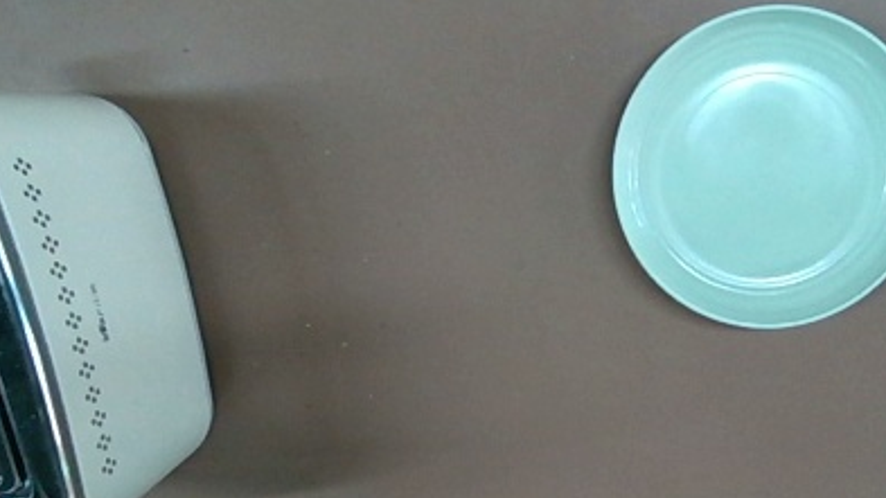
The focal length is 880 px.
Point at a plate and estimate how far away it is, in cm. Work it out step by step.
Position in the image: (774, 138)
Opposite edges: (662, 56), (885, 279)
Span in pixels = sqrt((885 - 662)**2 + (279 - 56)**2) = 315 px
Actual span ~ 20.0 cm
Distance from the camera = focal length * actual span / span in pixels = 880 * 20.0 / 315 = 55.9 cm
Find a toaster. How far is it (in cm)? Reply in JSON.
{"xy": [23, 386], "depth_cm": 41.2}
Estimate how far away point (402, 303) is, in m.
0.584
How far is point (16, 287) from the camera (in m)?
0.405
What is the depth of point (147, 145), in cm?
55.2
